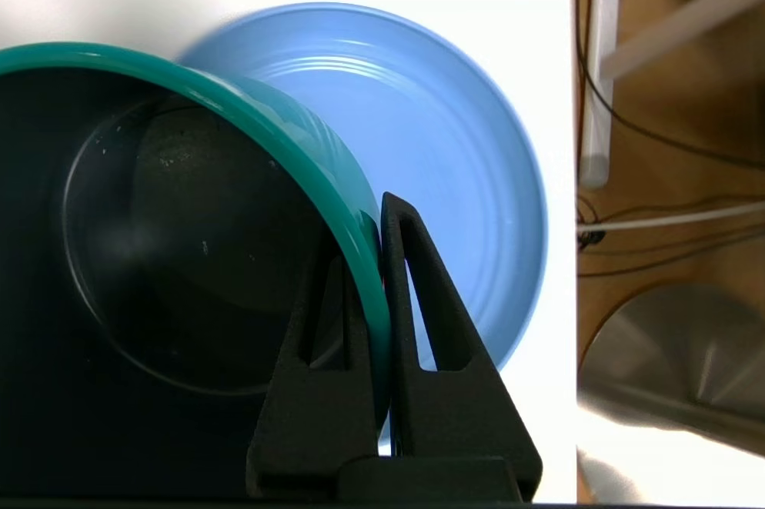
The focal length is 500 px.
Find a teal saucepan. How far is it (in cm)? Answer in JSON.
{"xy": [57, 278], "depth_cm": 11.1}
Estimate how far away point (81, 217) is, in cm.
11.4
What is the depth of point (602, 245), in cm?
108.7
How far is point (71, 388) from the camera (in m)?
0.10
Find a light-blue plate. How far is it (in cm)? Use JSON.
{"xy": [463, 185], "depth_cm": 25.5}
